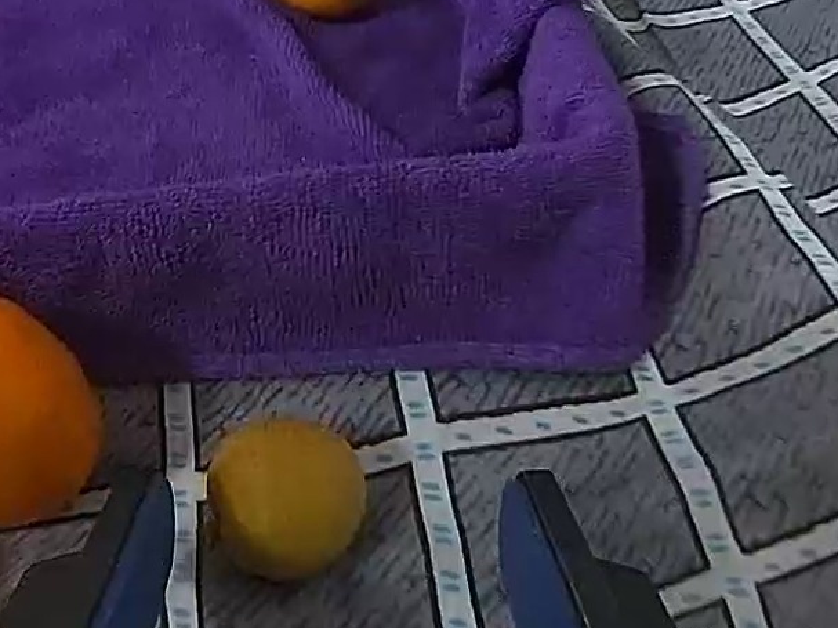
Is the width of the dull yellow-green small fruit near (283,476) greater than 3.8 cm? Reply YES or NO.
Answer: NO
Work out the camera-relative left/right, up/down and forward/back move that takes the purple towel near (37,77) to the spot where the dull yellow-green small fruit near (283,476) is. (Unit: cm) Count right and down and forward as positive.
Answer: (+7.4, +8.3, -10.0)
